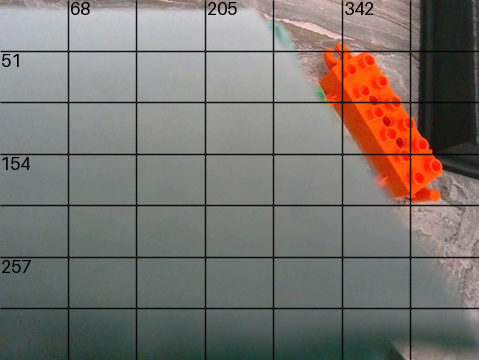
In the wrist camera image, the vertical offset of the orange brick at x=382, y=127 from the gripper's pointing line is twenty-three millimetres up.
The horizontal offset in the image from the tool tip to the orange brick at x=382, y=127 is ninety millimetres to the right.
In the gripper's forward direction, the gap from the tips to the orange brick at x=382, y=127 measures one hundred thirteen millimetres.
